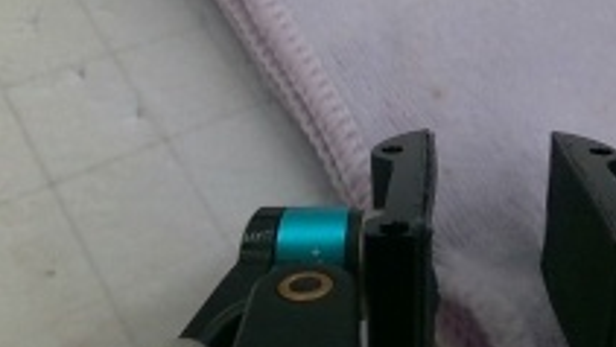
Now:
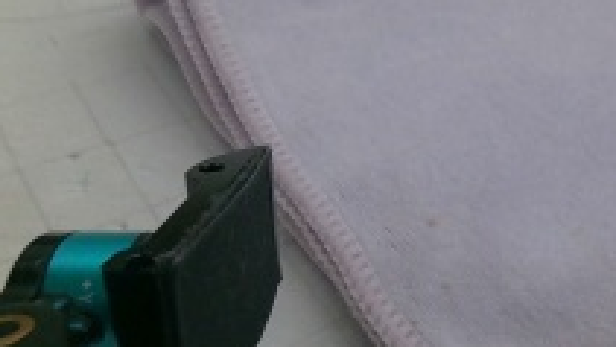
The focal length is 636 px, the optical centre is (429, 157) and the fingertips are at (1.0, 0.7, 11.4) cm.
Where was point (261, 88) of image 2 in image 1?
out of view
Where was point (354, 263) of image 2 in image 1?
[348, 145]
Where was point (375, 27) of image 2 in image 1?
out of view
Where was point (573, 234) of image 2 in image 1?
[596, 113]
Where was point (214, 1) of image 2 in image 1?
out of view
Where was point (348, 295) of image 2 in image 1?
[336, 175]
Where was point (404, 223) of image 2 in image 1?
[405, 94]
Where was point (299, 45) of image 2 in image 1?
out of view
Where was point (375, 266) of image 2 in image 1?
[370, 148]
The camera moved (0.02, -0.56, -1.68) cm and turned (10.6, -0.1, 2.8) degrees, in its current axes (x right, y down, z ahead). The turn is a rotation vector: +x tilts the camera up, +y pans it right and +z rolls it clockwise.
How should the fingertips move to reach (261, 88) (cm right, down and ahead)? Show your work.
In image 1: out of view, so can't triangulate
Depth ≈ 16.0 cm
Right of the camera = (x - centre x) · depth / focal length = (261 - 429) · 16.0 / 636 = -4.2 cm
Down from the camera = (y - centre y) · depth / focal length = (88 - 157) · 16.0 / 636 = -1.7 cm
Offset = (right, down, depth) - fingertips = (-4.2, -1.7, 16.0) - (1.0, 0.7, 11.4) = (-5.2, -2.4, 4.6) cm
Would the fingertips close on that exact spot? no
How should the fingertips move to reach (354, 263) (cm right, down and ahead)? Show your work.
In image 1: (348, 145)
Lens distortion: small
With the camera's turn undone = (348, 145) rotated by (-10.6, 0.1, -2.8) degrees = (350, 268)
Parallax in y = 268 - 263 = 5 px, too small to triangulate
Depth ≈ 13.0 cm
Right of the camera = (x - centre x) · depth / focal length = (354 - 429) · 13.0 / 636 = -1.5 cm
Down from the camera = (y - centre y) · depth / focal length = (263 - 157) · 13.0 / 636 = 2.2 cm
Offset = (right, down, depth) - fingertips = (-1.5, 2.2, 13.0) - (1.0, 0.7, 11.4) = (-2.5, 1.5, 1.6) cm
Would the fingertips close on that exact spot? no
